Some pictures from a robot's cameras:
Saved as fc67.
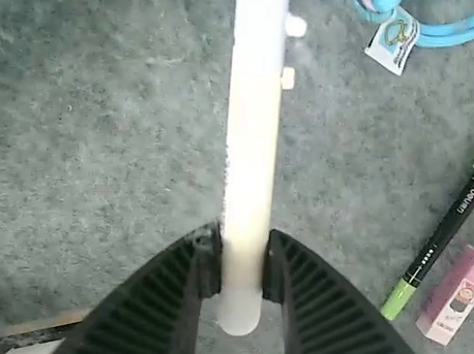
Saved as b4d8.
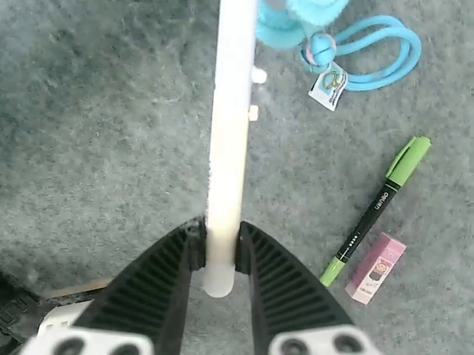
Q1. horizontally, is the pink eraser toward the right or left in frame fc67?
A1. Right

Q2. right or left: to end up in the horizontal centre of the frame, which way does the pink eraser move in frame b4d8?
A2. Left

